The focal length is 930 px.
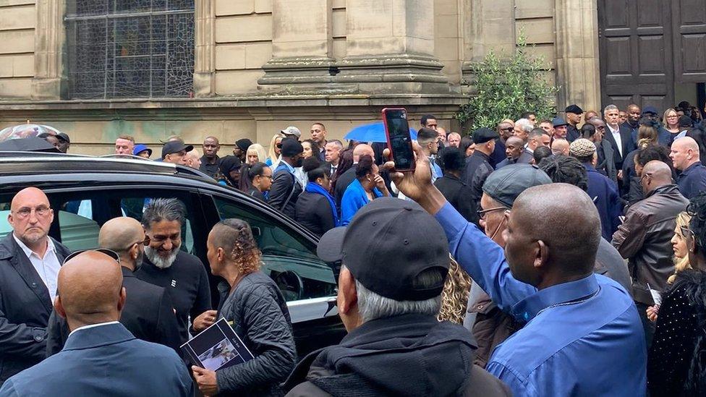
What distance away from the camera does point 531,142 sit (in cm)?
1167

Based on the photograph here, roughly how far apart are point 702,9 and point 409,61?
5592mm

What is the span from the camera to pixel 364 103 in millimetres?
14109

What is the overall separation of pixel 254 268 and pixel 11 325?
47.3 inches

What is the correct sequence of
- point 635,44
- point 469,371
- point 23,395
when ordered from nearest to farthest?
point 469,371, point 23,395, point 635,44

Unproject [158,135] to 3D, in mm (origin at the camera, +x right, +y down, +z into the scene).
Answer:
(-3607, -1164, 17281)

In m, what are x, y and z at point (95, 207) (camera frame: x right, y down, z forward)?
(-1.35, 0.05, 4.91)

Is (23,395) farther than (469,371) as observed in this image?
Yes

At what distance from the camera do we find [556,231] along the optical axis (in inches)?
113

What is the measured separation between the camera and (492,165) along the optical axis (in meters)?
12.9

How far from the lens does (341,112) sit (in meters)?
14.5

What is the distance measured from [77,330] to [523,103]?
12.7m

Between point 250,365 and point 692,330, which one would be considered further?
point 250,365

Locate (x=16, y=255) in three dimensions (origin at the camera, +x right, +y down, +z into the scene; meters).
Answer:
(-1.65, 0.28, 4.59)

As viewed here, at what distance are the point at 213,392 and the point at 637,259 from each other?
370cm

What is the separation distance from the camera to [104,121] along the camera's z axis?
18.0 meters

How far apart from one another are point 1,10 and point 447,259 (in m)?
19.0

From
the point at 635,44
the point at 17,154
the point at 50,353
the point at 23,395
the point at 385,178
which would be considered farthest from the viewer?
the point at 635,44

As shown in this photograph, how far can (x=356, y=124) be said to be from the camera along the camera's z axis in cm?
1443

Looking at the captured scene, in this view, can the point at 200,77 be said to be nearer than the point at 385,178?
No

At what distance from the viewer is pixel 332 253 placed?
9.92 feet

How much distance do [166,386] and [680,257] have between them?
2.85m

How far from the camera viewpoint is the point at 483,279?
341 cm
